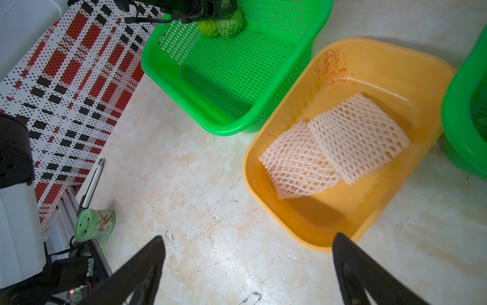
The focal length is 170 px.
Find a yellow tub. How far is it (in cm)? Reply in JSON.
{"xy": [399, 76], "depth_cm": 22.3}
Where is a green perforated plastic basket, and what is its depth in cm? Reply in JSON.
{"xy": [229, 79], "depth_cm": 39.3}
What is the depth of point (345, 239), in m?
0.091
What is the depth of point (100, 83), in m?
0.559
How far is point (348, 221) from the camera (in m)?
0.225
